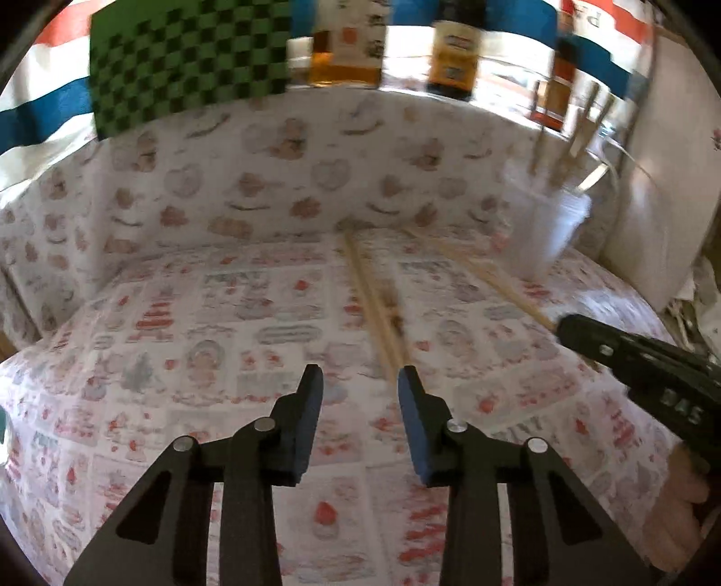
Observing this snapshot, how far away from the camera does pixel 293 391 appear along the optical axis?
0.153 meters

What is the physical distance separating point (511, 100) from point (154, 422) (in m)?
0.567

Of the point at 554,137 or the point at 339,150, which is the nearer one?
the point at 339,150

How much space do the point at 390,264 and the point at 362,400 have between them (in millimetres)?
133

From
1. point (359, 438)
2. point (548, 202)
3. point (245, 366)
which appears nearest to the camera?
point (359, 438)

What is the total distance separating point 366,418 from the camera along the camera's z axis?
0.144 metres

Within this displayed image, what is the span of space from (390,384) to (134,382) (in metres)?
0.175

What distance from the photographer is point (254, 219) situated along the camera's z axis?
0.792 feet

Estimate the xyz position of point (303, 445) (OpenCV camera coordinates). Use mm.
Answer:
(-15, 40, 69)

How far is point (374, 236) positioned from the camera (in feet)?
0.915

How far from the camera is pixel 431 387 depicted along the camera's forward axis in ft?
0.525

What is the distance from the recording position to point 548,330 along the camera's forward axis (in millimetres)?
200

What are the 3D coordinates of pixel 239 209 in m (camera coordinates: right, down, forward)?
(-0.110, -0.085, 0.228)

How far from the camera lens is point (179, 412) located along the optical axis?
0.131 metres

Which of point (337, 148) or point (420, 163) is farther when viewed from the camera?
point (420, 163)

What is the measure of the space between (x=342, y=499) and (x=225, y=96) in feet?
0.866

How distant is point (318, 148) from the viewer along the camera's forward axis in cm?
21.0

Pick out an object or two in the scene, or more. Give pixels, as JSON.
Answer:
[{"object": "pale wall", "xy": [662, 189]}, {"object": "box", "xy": [189, 63]}]
